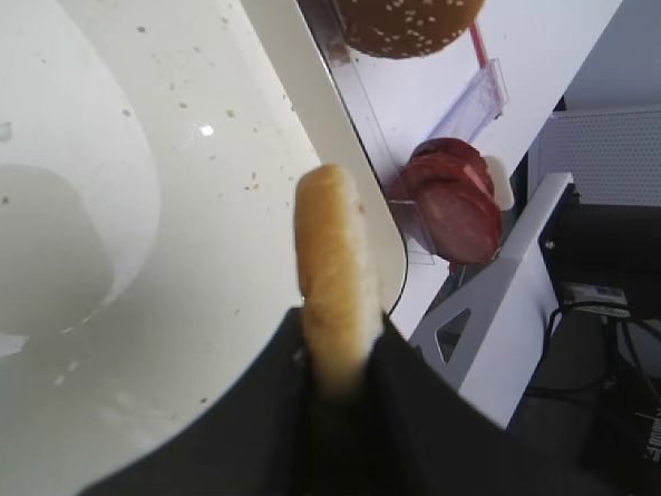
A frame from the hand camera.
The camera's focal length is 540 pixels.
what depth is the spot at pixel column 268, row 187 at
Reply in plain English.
25.9 centimeters.

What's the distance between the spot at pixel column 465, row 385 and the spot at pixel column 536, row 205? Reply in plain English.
They're about 17.2 centimeters apart.

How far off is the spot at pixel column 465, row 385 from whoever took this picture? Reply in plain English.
Somewhere near 50.1 centimeters.

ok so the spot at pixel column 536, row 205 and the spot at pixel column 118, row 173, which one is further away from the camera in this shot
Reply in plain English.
The spot at pixel column 536, row 205, by depth.

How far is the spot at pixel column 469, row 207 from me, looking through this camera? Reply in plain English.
Approximately 27.8 centimeters.

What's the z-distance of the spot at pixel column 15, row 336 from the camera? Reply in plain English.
I'd estimate 18.4 centimeters.

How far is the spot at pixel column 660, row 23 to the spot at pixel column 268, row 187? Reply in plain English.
144.6 centimeters

